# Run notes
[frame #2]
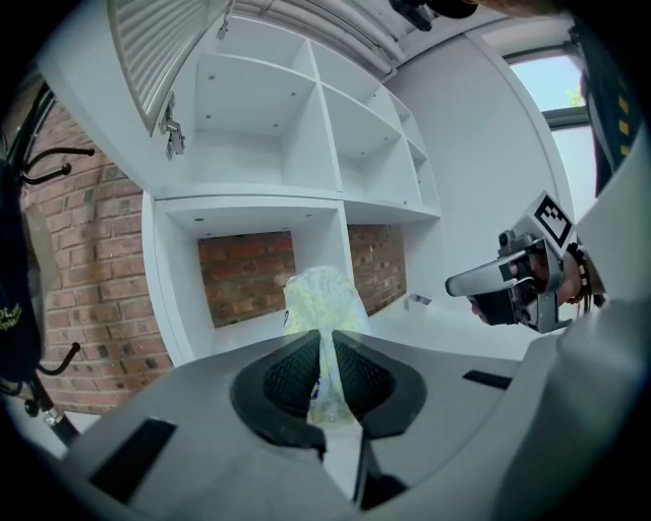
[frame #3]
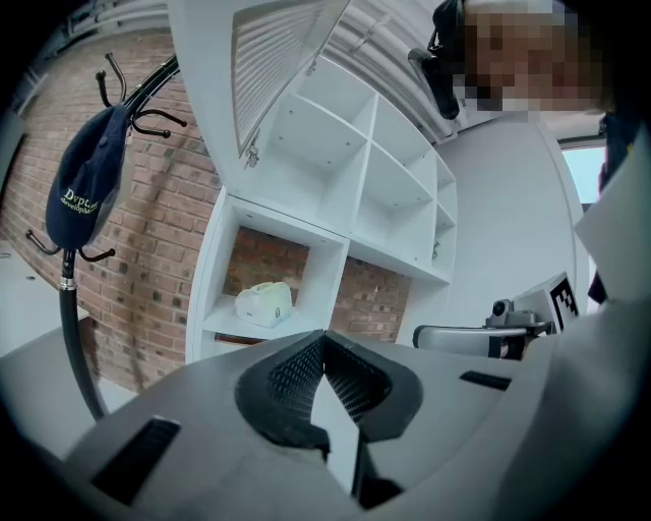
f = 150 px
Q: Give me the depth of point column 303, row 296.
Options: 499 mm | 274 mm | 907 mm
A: 499 mm
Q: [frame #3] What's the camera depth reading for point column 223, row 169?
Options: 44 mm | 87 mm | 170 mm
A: 170 mm
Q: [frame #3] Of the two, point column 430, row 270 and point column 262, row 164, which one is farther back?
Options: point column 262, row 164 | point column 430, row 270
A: point column 430, row 270
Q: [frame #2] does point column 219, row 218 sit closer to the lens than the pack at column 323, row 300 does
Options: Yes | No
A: No
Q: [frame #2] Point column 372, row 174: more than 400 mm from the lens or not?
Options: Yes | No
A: Yes
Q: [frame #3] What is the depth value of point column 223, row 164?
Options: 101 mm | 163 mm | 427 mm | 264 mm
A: 163 mm
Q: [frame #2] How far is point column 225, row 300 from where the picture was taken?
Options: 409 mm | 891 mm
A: 409 mm
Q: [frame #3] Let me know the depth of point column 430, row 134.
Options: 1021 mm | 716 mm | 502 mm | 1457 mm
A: 1021 mm
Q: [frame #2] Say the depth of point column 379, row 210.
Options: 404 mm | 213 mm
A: 404 mm
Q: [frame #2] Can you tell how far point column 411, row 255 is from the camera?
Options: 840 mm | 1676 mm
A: 840 mm
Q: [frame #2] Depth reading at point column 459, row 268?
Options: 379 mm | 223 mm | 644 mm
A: 644 mm
